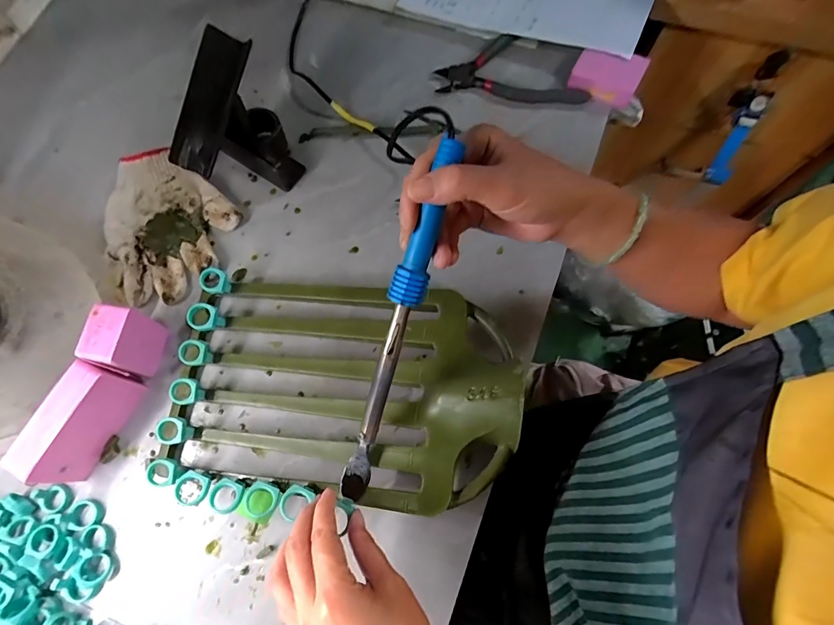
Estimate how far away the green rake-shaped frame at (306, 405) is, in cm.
38.6
